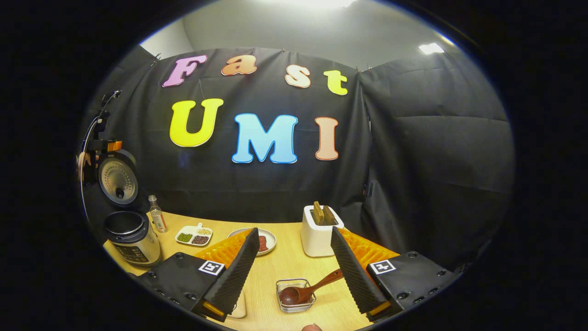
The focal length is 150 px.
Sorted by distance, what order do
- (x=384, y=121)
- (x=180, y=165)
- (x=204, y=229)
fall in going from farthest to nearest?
(x=384, y=121) > (x=180, y=165) > (x=204, y=229)

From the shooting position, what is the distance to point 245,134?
795 millimetres

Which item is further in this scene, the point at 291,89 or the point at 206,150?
the point at 291,89

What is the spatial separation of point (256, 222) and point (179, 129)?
808mm

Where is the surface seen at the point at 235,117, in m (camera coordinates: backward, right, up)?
(-0.763, -0.342, 0.331)

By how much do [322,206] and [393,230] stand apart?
0.580 meters

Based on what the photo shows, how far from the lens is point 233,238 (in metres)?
0.111

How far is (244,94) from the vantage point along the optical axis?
0.774m

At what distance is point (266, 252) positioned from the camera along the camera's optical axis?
448 mm

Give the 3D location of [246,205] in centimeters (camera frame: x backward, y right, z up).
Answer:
(-82.5, -28.6, -25.3)

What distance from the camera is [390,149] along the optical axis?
812 mm

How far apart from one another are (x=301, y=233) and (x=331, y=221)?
0.207 meters

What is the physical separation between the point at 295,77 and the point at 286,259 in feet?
3.957

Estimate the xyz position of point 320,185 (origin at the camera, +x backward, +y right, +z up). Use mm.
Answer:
(-971, 172, -129)

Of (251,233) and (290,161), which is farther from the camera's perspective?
(290,161)

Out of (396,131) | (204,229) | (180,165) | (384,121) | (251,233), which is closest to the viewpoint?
(251,233)

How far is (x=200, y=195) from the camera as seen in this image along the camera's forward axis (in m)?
0.727

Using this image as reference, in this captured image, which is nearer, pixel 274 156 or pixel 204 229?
pixel 204 229

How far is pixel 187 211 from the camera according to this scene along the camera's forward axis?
0.697 m

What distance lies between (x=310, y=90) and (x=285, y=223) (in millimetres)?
996

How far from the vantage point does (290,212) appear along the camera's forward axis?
919mm

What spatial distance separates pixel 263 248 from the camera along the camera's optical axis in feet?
1.533

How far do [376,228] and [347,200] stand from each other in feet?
1.085
